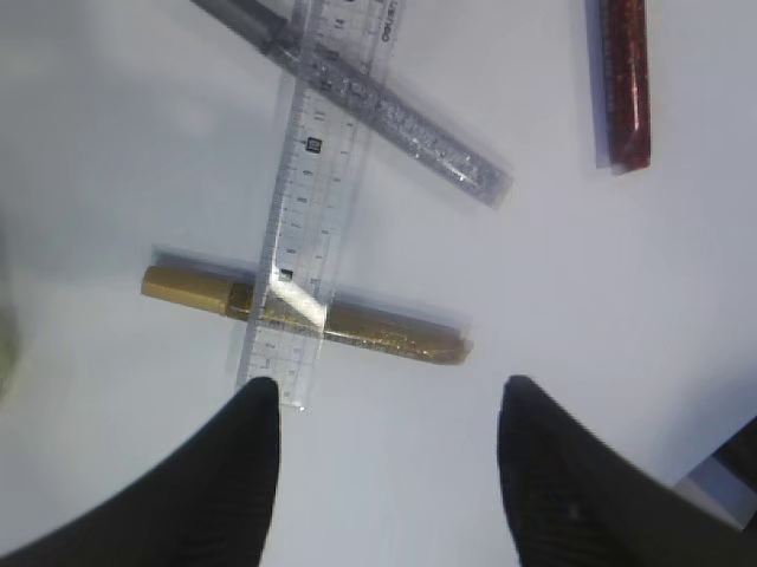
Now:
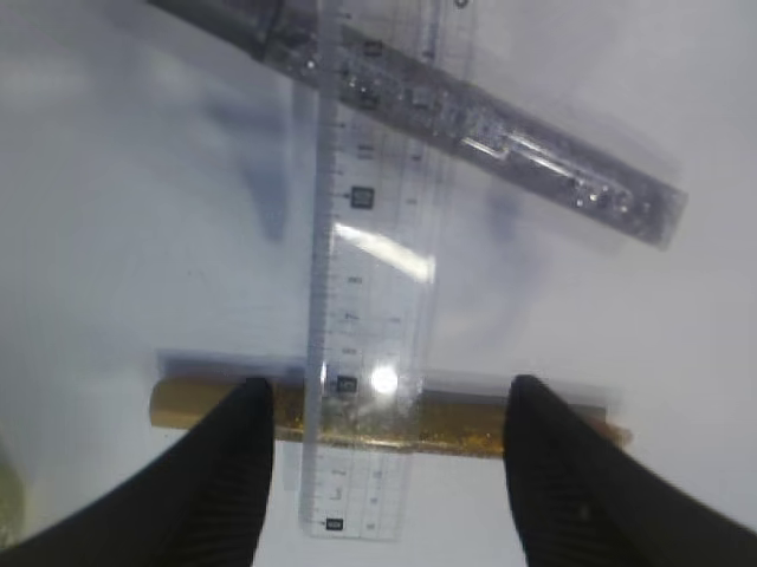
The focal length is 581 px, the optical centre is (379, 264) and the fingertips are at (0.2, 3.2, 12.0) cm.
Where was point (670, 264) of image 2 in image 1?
[497, 222]
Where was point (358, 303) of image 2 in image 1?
[301, 218]
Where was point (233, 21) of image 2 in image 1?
[253, 28]
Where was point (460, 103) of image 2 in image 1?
[379, 96]
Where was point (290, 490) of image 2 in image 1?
[234, 356]
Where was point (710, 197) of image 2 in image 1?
[525, 181]
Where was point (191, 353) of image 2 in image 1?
[176, 251]
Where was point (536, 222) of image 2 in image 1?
[419, 182]
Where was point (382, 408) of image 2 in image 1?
[306, 301]
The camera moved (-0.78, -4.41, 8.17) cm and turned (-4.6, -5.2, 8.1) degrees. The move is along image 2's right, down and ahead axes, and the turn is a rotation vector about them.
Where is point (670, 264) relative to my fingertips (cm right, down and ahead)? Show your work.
Match in image 1: (497, 222)
Lens distortion: small
Without the rotation = (497, 222) rotated by (4.6, 5.2, -8.1) degrees = (544, 153)
Parallax in x = 544 - 670 = -126 px
Pixels from centre = 544 - 379 = 165 px
Depth = (focal length · move right - pixels from centre · move ahead) / parallax = (581 · (-0.78) - 165 · 8.17) / (-126) = (-453.18 - 1348.05) / (-126) = -1801.23 / (-126) = 14.3 cm
Right of the camera = (x - centre x) · depth / focal length = (670 - 379) · 14.3 / 581 = 7.2 cm
Down from the camera = (y - centre y) · depth / focal length = (264 - 264) · 14.3 / 581 = 0.0 cm
From the fingertips = (right, down, depth) - fingertips = (7.2, 0.0, 14.3) - (0.2, 3.2, 12.0) = (7.0, -3.2, 2.3) cm
Between the fingers? no
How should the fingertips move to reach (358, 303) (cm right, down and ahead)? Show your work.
Match in image 1: (301, 218)
Lens distortion: small
Without the rotation = (301, 218) rotated by (4.6, 5.2, -8.1) degrees = (345, 179)
Parallax in y = 179 - 303 = -124 px
Pixels from centre = 179 - 264 = -85 px
Depth = (focal length · move down - pixels from centre · move ahead) / parallax = (581 · (-4.41) - (-85) · 8.17) / (-124) = (-2562.21 - (-694.45)) / (-124) = -1867.76 / (-124) = 15.1 cm
Right of the camera = (x - centre x) · depth / focal length = (358 - 379) · 15.1 / 581 = -0.5 cm
Down from the camera = (y - centre y) · depth / focal length = (303 - 264) · 15.1 / 581 = 1.0 cm
From the fingertips = (right, down, depth) - fingertips = (-0.5, 1.0, 15.1) - (0.2, 3.2, 12.0) = (-0.7, -2.2, 3.1) cm
Between the fingers? no
